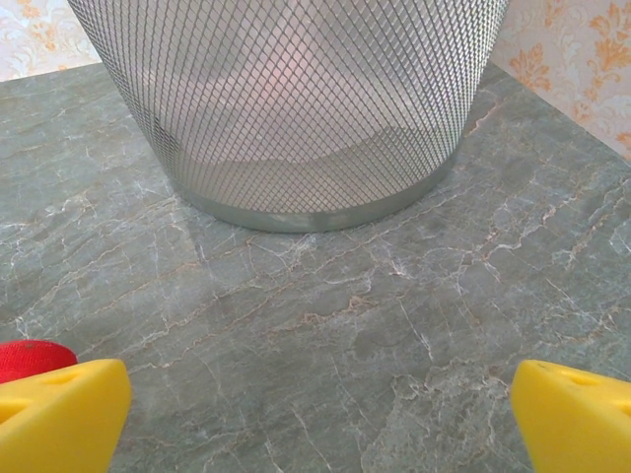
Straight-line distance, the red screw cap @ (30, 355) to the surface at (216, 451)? 7.5 centimeters
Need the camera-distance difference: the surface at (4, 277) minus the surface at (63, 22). -14.4 centimeters
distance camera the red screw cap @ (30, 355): 13.1 centimeters
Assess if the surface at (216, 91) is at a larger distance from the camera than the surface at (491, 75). No
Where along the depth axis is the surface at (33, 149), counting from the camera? 28.9 centimeters
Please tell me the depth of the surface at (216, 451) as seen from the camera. 14.7 centimeters
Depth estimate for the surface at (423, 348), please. 16.8 centimeters
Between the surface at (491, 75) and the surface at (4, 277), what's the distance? 36.6 centimeters
